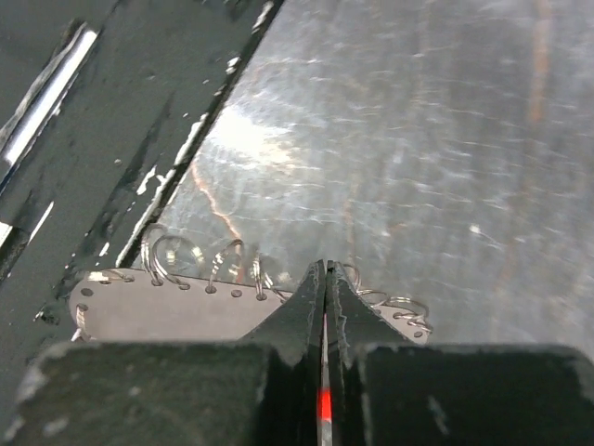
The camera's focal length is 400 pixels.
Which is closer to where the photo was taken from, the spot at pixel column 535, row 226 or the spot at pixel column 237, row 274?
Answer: the spot at pixel column 237, row 274
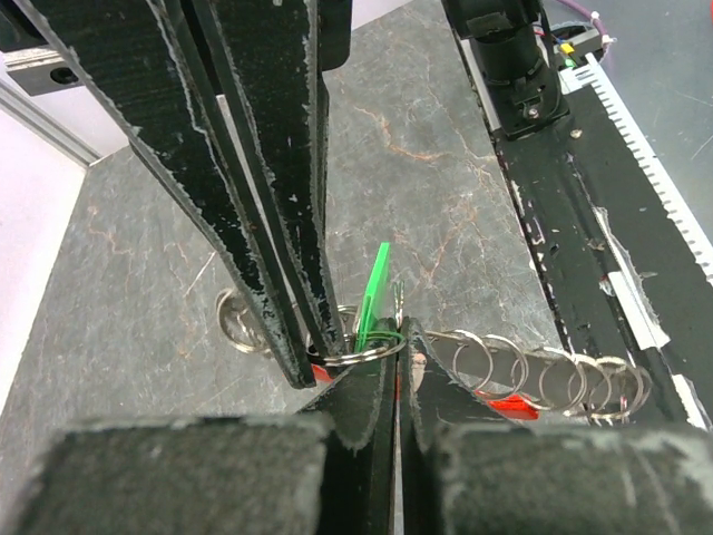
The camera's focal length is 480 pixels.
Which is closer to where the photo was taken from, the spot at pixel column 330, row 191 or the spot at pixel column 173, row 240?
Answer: the spot at pixel column 330, row 191
